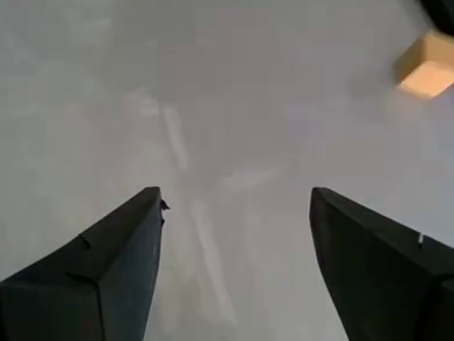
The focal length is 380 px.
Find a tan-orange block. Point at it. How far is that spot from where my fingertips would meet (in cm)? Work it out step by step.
Where the fingertips would meet: at (231, 209), depth ≈ 10.9 cm
Tan-orange block: at (431, 67), depth ≈ 26.5 cm
Ahead = object depth - fingertip depth = 26.5 - 10.9 = 15.6 cm
Right of the fingertips ≈ 15.6 cm
Down from the fingertips ≈ -7.2 cm
Straight-line distance = sqrt(ahead^2 + right^2 + down^2) = sqrt(15.6^2 + 15.6^2 + (-7.2)^2) = 23.2 cm
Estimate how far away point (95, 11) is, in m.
0.277
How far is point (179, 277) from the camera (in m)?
0.208
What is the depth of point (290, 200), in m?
0.238
